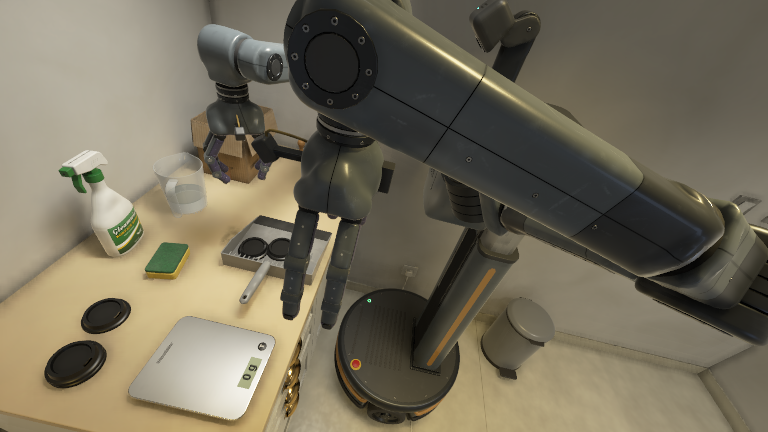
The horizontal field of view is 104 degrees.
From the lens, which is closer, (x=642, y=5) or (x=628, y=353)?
(x=642, y=5)

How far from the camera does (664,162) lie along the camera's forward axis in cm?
114.8

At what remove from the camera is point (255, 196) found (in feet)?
3.428

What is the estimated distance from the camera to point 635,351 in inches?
74.46

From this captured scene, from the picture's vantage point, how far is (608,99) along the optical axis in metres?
1.041

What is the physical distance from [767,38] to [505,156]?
4.413 feet

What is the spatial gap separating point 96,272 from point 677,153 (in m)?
1.860

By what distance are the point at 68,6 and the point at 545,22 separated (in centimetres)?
120.6

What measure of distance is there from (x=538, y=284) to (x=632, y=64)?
1101mm

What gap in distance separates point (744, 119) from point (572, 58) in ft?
2.081

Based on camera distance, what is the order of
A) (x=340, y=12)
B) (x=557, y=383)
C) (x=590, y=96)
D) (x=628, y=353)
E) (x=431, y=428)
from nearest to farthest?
(x=340, y=12), (x=590, y=96), (x=431, y=428), (x=557, y=383), (x=628, y=353)

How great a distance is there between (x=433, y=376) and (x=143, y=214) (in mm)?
1256

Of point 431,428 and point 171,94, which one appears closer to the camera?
point 171,94

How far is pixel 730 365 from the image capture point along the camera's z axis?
70.83 inches

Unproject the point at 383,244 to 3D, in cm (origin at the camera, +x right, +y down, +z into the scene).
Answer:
(-0.3, 15.3, 162.9)

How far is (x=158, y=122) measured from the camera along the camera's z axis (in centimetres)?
94.1

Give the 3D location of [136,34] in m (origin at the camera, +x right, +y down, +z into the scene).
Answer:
(-0.652, -0.478, 0.797)

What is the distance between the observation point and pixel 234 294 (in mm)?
758

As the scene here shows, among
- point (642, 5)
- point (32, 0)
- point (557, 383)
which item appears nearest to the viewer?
point (32, 0)

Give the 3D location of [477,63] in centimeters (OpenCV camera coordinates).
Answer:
(5.6, -9.1, 18.1)

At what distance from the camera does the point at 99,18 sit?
697 mm

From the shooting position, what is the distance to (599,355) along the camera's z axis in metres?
1.907

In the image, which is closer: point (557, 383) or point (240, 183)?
point (240, 183)
